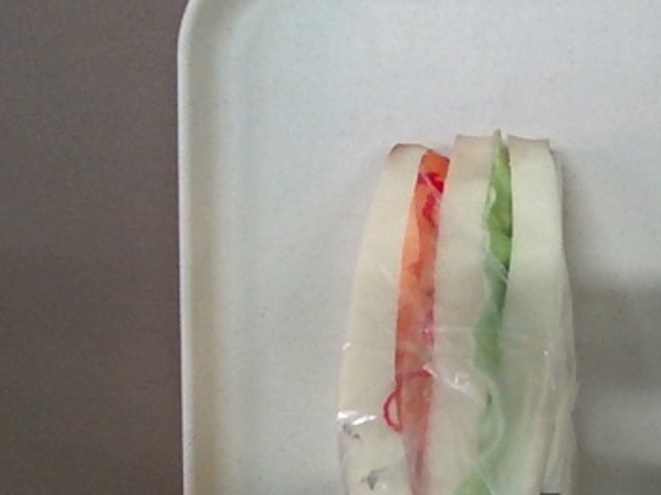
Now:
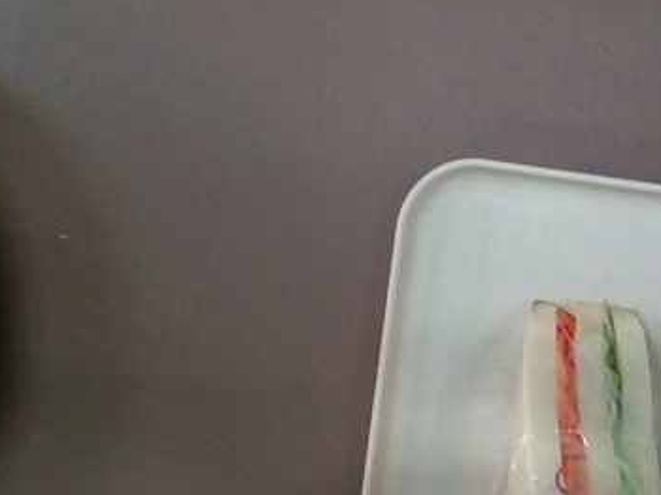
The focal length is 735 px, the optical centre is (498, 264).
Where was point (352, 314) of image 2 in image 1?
[145, 205]
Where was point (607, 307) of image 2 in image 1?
[501, 140]
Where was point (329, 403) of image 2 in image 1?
[131, 339]
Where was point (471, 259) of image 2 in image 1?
[301, 97]
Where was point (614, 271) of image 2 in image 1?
[515, 87]
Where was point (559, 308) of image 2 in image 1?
[428, 152]
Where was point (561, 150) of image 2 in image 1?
out of view
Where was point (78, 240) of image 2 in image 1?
out of view
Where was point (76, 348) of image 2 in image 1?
out of view
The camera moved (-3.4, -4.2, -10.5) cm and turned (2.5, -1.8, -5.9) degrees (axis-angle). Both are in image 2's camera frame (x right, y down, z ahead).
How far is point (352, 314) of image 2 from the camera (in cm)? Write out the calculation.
Match in image 1: (145, 205)
Lens distortion: small
With the camera's turn undone = (145, 205) rotated by (-2.5, 1.8, 5.9) degrees = (180, 204)
Disparity in x = 180 - 352 = -172 px
Pixels from centre = 180 - 498 = -318 px
Depth = (focal length · move right - pixels from centre · move ahead) / disparity = (735 · (-3.4) - (-318) · (-10.5)) / (-172) = (-2499 - 3339) / (-172) = -5838 / (-172) = 33.9 cm
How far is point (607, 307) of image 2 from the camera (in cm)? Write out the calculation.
Match in image 1: (501, 140)
Lens distortion: small
With the camera's turn undone = (501, 140) rotated by (-2.5, 1.8, 5.9) degrees = (535, 175)
Disparity in y = 175 - 307 = -132 px
Pixels from centre = 175 - 264 = -89 px
Depth = (focal length · move down - pixels from centre · move ahead) / disparity = (735 · (-4.2) - (-89) · (-10.5)) / (-132) = (-3087 - 934.5) / (-132) = -4021.5 / (-132) = 30.5 cm
